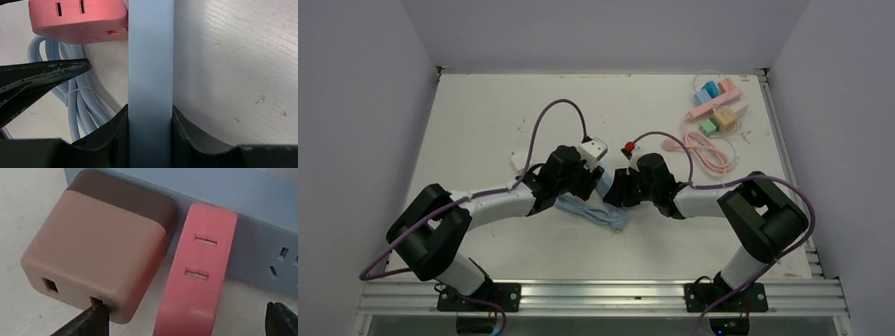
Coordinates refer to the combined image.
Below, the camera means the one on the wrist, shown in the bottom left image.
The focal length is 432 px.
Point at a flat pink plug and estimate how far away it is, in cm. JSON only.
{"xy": [191, 301], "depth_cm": 12.5}
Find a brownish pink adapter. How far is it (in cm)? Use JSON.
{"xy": [98, 251], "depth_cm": 14.3}
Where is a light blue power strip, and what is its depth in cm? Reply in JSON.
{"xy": [294, 230], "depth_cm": 15.5}
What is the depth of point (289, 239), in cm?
15.9
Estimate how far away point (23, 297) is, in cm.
20.6
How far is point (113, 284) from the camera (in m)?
0.14
